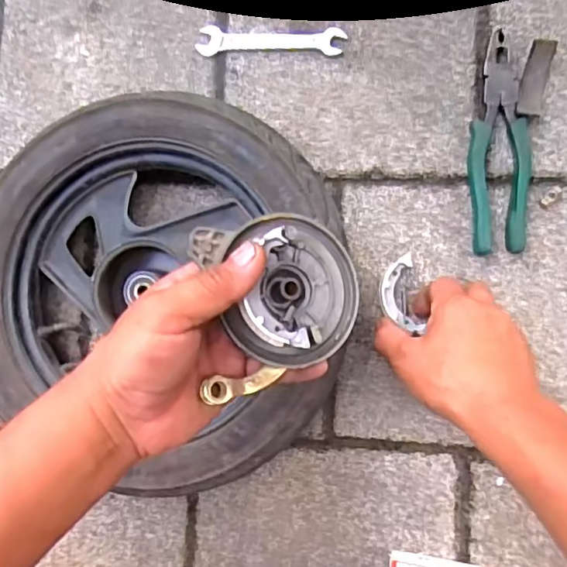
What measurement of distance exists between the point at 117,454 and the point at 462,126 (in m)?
0.401

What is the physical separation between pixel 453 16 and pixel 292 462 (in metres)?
0.440

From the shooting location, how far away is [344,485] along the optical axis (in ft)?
1.678

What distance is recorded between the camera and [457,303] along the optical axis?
16.47 inches

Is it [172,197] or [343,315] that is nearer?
[343,315]

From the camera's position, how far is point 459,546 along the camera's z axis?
49.6 cm

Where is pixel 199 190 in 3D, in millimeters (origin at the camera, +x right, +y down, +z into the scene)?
(-83, -92, 544)

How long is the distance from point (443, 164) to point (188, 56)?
27.0 centimetres

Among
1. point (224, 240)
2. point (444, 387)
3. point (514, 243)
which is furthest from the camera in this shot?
point (514, 243)

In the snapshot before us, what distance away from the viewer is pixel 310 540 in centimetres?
51.4

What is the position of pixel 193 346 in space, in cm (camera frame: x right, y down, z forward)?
(-5.0, 3.5, 30.8)

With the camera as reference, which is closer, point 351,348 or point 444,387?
point 444,387

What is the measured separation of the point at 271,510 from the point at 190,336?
28.8 cm

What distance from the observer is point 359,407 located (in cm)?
51.4

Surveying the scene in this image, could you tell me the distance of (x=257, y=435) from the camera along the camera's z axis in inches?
17.98

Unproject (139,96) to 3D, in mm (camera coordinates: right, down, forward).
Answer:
(-124, -160, 474)

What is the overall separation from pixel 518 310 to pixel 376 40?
28.2 centimetres

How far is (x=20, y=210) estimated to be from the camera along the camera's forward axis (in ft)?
1.627

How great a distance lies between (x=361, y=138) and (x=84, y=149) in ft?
0.819

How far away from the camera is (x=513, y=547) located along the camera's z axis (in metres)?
0.486

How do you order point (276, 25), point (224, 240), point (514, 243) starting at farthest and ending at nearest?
point (276, 25) → point (514, 243) → point (224, 240)

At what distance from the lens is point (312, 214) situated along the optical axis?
454 millimetres
